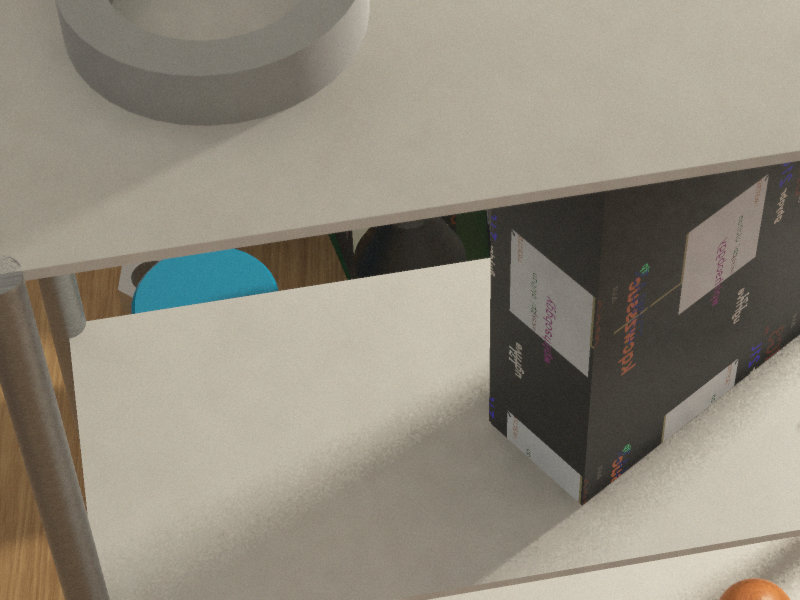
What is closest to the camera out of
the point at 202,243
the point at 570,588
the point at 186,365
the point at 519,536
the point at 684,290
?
the point at 202,243

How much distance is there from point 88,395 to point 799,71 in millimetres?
378

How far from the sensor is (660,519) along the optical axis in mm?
898

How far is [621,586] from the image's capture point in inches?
45.64

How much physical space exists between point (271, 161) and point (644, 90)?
130 millimetres

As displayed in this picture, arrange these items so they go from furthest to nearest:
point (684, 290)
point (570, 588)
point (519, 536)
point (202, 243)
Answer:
point (570, 588)
point (519, 536)
point (684, 290)
point (202, 243)

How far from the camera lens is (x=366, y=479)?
3.001ft

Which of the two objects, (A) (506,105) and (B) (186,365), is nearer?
(A) (506,105)

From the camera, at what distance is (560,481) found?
2.973ft

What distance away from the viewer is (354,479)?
91.5 centimetres

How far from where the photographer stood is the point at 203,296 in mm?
1159

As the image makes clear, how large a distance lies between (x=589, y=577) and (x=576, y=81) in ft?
1.64

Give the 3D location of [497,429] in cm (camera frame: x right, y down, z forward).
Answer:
(4.3, 5.7, 92.8)

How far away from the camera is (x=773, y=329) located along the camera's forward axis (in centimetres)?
93.0

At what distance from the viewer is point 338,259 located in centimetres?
131.8

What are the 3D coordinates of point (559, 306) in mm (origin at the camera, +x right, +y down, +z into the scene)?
(62, 3, 818)

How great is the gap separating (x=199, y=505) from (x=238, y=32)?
0.25 meters

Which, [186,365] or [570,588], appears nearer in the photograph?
[186,365]

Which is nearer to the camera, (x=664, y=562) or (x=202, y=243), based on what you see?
(x=202, y=243)

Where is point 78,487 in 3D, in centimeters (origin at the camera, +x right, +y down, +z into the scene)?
(-11.8, 6.9, 77.1)

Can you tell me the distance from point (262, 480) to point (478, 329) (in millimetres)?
125

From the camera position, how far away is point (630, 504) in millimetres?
903

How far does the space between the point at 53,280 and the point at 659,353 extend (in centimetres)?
27.2
